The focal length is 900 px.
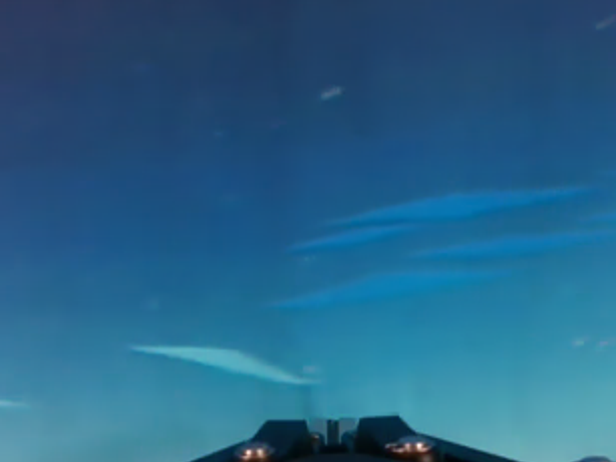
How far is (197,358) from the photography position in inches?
12.25

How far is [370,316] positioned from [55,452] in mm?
117

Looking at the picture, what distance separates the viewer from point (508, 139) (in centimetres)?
29.9

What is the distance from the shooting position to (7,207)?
12.05 inches

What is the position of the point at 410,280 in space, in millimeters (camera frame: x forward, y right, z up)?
(306, 35, -17)

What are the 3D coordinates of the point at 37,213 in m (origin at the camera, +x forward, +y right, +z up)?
(0.306, -0.090, 0.006)

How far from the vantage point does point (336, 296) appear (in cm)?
30.7

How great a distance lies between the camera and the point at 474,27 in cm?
29.4

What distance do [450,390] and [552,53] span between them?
4.67 inches

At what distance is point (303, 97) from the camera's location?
29.8 centimetres

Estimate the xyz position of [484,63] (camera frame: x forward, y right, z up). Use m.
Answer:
(0.296, 0.058, 0.055)

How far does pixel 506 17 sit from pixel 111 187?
143 mm

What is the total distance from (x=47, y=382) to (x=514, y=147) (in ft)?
0.579

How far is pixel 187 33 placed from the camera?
11.67 inches

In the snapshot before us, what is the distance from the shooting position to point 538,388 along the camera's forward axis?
1.017 feet

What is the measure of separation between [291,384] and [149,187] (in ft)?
0.270

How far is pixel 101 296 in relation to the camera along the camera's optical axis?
0.309 metres

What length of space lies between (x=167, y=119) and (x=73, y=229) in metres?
0.049
